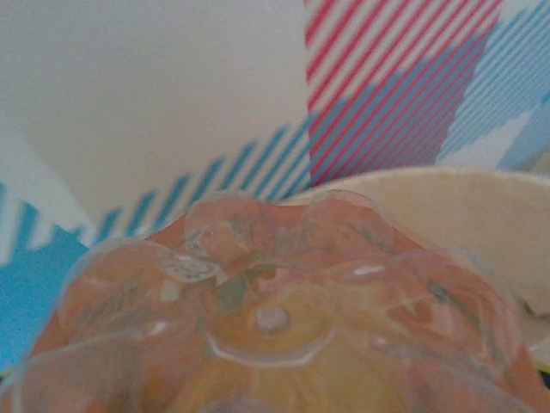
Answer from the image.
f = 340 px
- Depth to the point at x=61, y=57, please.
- 67 millimetres
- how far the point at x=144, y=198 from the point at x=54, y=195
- 25 millimetres
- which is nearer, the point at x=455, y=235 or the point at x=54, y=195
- the point at x=54, y=195
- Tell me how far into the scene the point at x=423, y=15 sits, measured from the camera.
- 108 millimetres
